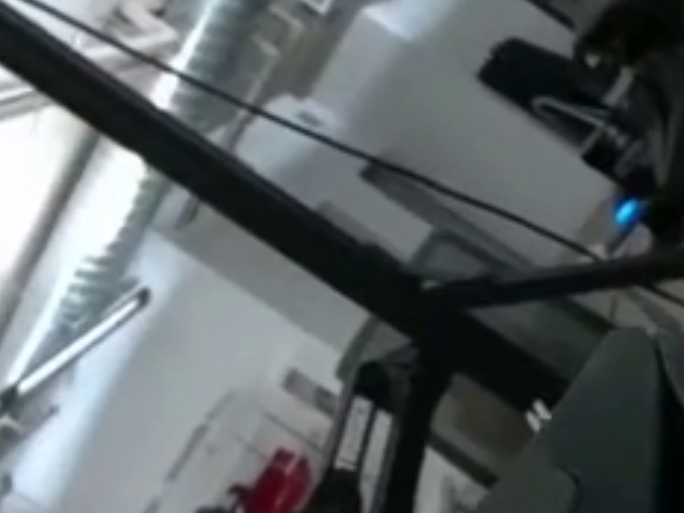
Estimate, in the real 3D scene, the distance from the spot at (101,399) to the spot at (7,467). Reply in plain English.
That's roughly 0.58 m.
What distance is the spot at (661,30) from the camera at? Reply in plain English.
Roughly 0.53 m.
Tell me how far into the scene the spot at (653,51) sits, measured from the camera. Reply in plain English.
Roughly 0.53 m.
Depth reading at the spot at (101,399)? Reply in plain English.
Estimated at 5.14 m.
